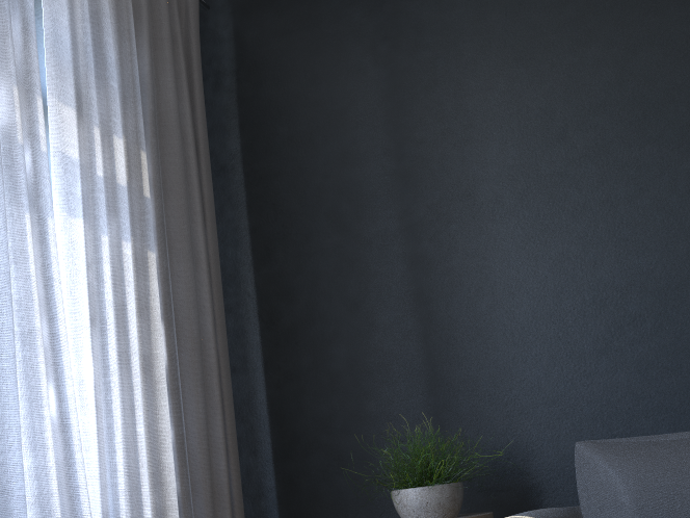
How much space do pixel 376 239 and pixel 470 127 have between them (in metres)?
0.56

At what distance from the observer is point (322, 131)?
12.5 ft

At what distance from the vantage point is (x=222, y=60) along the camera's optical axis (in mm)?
4052

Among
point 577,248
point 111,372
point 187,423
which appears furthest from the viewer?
point 577,248

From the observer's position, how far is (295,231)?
376cm

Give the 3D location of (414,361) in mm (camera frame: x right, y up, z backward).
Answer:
(261, -387, -3461)

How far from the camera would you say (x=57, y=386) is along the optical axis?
2.44 meters

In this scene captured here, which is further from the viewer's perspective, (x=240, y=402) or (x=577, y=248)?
(x=240, y=402)

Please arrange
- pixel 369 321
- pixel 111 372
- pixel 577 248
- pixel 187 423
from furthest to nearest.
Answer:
pixel 369 321 > pixel 577 248 > pixel 187 423 > pixel 111 372

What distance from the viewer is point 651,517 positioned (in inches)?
105

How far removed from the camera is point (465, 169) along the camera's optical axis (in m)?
3.54

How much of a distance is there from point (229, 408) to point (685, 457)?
157 cm

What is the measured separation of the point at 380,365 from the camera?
3.51 metres

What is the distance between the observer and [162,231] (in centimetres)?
315

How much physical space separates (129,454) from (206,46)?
2.02 meters

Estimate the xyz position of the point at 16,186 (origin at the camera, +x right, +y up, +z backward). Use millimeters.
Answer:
(-867, 188, -2485)

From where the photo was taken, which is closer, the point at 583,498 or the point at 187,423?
the point at 583,498

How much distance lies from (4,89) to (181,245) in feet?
2.93

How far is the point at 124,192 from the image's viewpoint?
2.99 metres

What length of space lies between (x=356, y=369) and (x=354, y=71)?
1.21 meters

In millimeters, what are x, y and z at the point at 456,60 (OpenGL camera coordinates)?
(437, 769, -3640)

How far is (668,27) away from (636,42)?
0.39ft

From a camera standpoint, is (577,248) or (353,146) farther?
(353,146)
